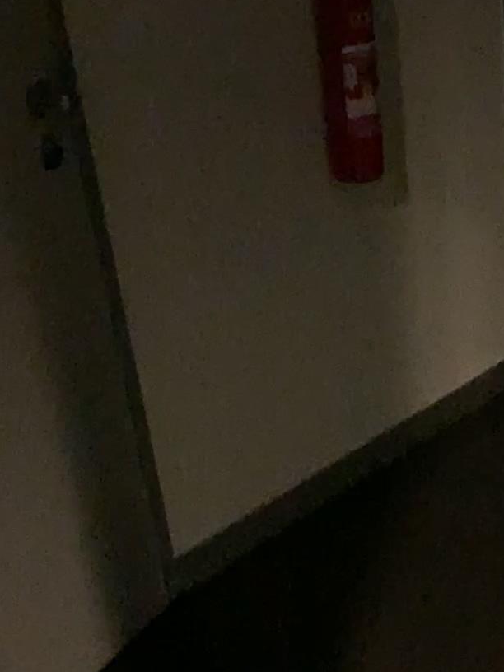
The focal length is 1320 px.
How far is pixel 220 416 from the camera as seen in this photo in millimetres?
2561

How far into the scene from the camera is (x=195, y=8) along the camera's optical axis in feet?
7.53

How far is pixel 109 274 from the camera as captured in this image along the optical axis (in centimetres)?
229

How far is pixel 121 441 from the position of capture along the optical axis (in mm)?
2383

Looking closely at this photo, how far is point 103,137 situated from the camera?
2215mm

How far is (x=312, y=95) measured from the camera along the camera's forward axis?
2.55 m

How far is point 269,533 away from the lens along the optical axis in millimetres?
2708

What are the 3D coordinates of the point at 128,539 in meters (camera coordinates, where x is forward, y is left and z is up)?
(2.42, 0.23, -0.37)

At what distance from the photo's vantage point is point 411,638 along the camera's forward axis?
236cm

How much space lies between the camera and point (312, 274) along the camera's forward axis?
8.73 feet
